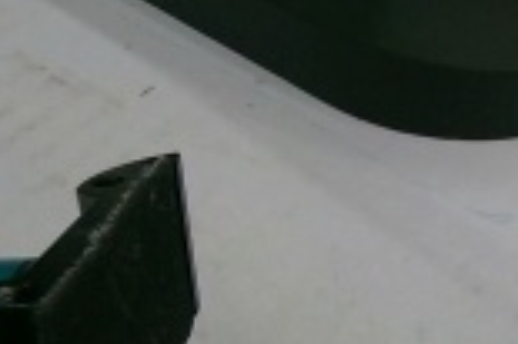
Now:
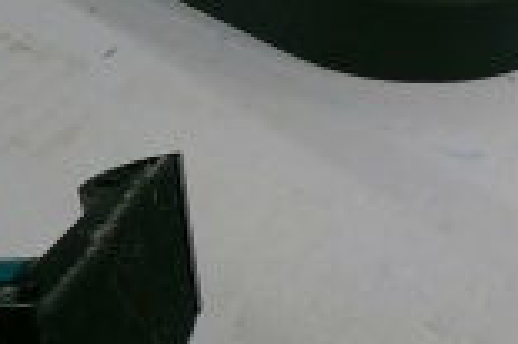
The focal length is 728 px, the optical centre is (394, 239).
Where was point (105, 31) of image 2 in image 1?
[141, 68]
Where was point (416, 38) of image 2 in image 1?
[452, 98]
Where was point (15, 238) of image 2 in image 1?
hidden
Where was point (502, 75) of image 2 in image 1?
out of view
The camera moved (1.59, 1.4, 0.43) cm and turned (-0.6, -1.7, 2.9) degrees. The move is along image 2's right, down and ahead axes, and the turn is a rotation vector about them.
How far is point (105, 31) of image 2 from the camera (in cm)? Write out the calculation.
Match in image 1: (141, 68)
Lens distortion: small
With the camera's turn undone = (141, 68) rotated by (0.6, 1.7, -2.9) degrees = (156, 74)
Shift in x = 156 - 105 = 51 px
Pixels from centre = 156 - 394 = -238 px
Depth = (focal length * move right - pixels from centre * move ahead) / shift = (728 * 1.59 - (-238) * 0.43) / 51 = (1157.52 - (-102.34)) / 51 = 1259.86 / 51 = 24.7 cm
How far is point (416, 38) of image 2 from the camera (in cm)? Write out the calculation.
Match in image 1: (452, 98)
Lens distortion: small
With the camera's turn undone = (452, 98) rotated by (0.6, 1.7, -2.9) degrees = (466, 86)
Shift in x = 466 - 416 = 50 px
Pixels from centre = 466 - 394 = 72 px
Depth = (focal length * move right - pixels from centre * move ahead) / shift = (728 * 1.59 - 72 * 0.43) / 50 = (1157.52 - 30.96) / 50 = 1126.56 / 50 = 22.5 cm
